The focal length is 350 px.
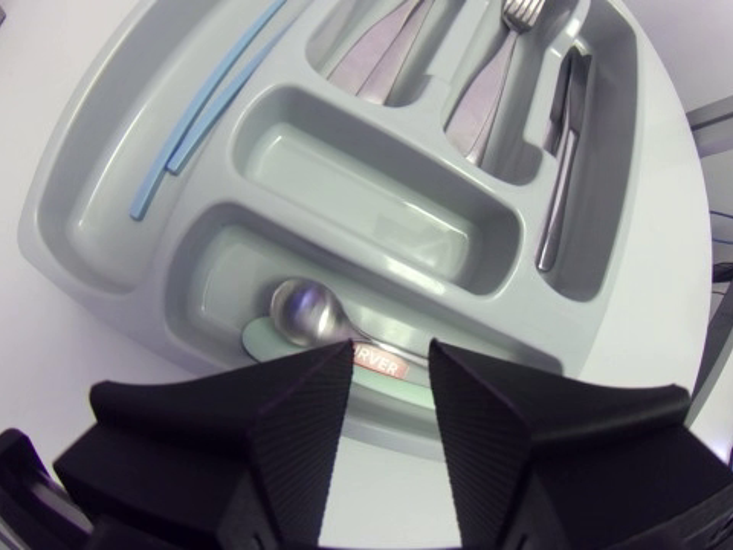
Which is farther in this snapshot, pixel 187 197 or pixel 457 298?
pixel 457 298

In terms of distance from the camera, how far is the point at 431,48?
169mm

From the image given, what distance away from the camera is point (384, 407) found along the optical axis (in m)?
0.16

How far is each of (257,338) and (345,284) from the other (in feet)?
0.15

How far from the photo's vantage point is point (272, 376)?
70 mm

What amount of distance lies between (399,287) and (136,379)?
5.43 inches

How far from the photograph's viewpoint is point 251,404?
0.05 m

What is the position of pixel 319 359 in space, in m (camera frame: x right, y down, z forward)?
(-0.012, 0.021, 0.083)

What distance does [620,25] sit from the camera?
174 mm

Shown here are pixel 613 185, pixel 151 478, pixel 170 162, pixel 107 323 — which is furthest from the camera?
pixel 613 185

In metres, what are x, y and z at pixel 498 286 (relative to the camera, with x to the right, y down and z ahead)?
(0.056, 0.005, 0.141)

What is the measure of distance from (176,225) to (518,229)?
14.0 cm

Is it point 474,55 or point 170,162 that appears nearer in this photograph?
point 170,162

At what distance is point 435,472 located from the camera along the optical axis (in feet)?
0.58

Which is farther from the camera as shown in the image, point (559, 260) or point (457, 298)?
point (559, 260)

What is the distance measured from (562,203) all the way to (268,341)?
190 millimetres

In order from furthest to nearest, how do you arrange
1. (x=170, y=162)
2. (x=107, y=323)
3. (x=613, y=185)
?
1. (x=613, y=185)
2. (x=170, y=162)
3. (x=107, y=323)

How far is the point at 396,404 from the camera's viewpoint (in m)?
0.16

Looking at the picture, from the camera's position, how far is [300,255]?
151 millimetres

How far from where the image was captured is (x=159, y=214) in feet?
0.48

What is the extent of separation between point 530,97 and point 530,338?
0.469 ft

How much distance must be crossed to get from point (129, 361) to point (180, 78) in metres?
0.15

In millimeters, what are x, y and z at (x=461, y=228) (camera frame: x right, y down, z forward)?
(47, -23, 167)
